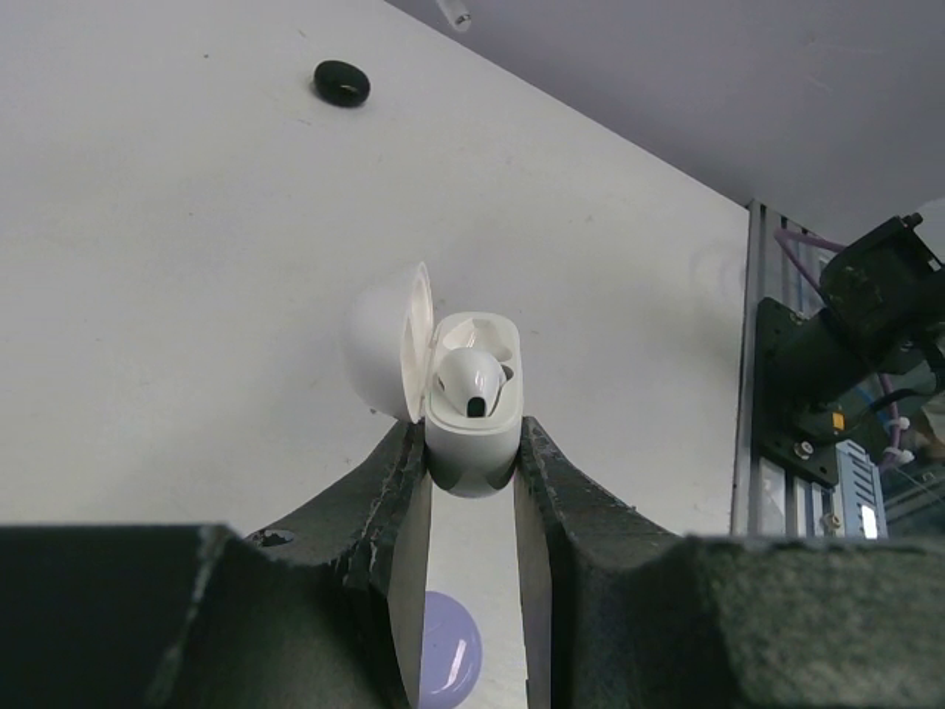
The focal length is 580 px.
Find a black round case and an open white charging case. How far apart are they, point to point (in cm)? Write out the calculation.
Black round case: pixel (341, 83), depth ≈ 49.7 cm
Open white charging case: pixel (473, 457), depth ≈ 11.5 cm
Offset across the image ≈ 28.2 cm
Depth offset = 49.7 − 11.5 = 38.2 cm
Straight-line distance = √(offset across the image² + depth offset²) = √(28.2² + 38.2²) = 47.5 cm
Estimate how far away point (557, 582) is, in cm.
6.5
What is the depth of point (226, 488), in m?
0.273
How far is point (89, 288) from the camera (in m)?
0.311
